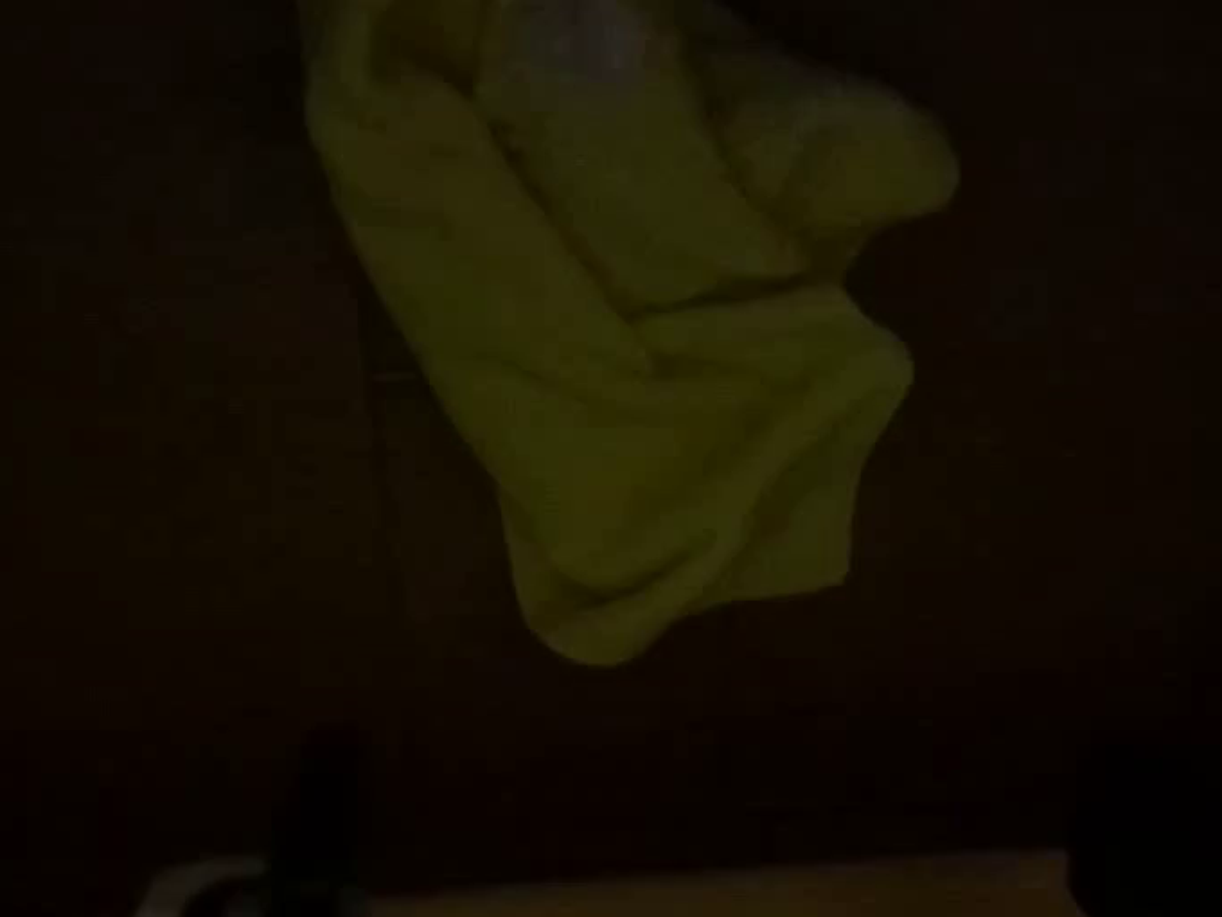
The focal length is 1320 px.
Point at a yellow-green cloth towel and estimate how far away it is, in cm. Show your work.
Pixel: (672, 434)
Edge pixels: (396, 324), (938, 126)
Size in pixels = √((938 - 396)² + (324 - 126)²) = 577 px
True size ≈ 14.9 cm
Distance = focal length · true size / size in pixels = 1320 · 14.9 / 577 = 34.1 cm
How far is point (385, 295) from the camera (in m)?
0.355
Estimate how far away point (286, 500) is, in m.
0.414
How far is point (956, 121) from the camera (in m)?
0.365
